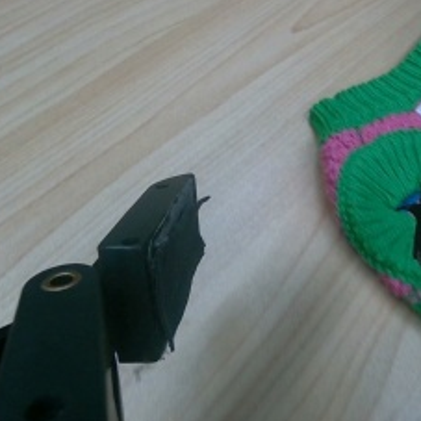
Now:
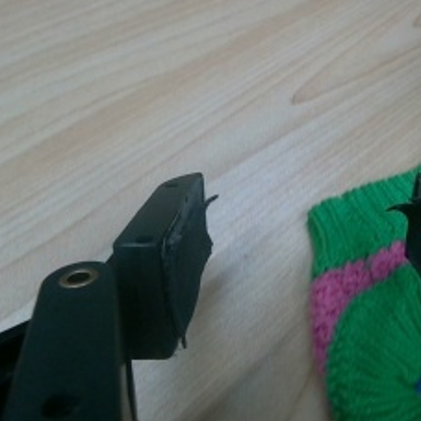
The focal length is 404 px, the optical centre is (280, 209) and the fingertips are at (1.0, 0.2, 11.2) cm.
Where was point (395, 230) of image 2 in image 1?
[376, 113]
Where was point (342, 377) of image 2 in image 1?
[349, 201]
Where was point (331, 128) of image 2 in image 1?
[325, 48]
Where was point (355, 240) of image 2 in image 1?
[348, 118]
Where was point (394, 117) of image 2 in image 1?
[374, 37]
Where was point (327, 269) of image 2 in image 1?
[330, 136]
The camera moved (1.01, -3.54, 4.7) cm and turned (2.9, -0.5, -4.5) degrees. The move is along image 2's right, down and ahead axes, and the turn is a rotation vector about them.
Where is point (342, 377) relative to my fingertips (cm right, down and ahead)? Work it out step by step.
Match in image 1: (349, 201)
Lens distortion: small
Corrected for the turn = (349, 201) rotated by (-2.9, 0.5, 4.5) degrees = (352, 227)
Shift in y = 227 - 377 = -150 px
Pixels from centre = 227 - 209 = 18 px
Depth = (focal length · move down - pixels from centre · move ahead) / shift = (404 · (-3.54) - 18 · 4.7) / (-150) = (-1430.16 - 84.6) / (-150) = -1514.76 / (-150) = 10.1 cm
Right of the camera = (x - centre x) · depth / focal length = (342 - 280) · 10.1 / 404 = 1.5 cm
Down from the camera = (y - centre y) · depth / focal length = (377 - 209) · 10.1 / 404 = 4.2 cm
Offset = (right, down, depth) - fingertips = (1.5, 4.2, 10.1) - (1.0, 0.2, 11.2) = (0.5, 4.0, -1.1) cm
Between the fingers? no
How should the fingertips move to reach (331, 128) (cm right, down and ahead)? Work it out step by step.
Match in image 1: (325, 48)
Lens distortion: small
Corrected for the turn = (325, 48) rotated by (-2.9, 0.5, 4.5) degrees = (339, 75)
Shift in y = 75 - 128 = -53 px
Pixels from centre = 75 - 209 = -134 px
Depth = (focal length · move down - pixels from centre · move ahead) / shift = (404 · (-3.54) - (-134) · 4.7) / (-53) = (-1430.16 - (-629.8)) / (-53) = -800.36 / (-53) = 15.1 cm
Right of the camera = (x - centre x) · depth / focal length = (331 - 280) · 15.1 / 404 = 1.9 cm
Down from the camera = (y - centre y) · depth / focal length = (128 - 209) · 15.1 / 404 = -3.0 cm
Offset = (right, down, depth) - fingertips = (1.9, -3.0, 15.1) - (1.0, 0.2, 11.2) = (0.9, -3.2, 3.9) cm
Between the fingers? no
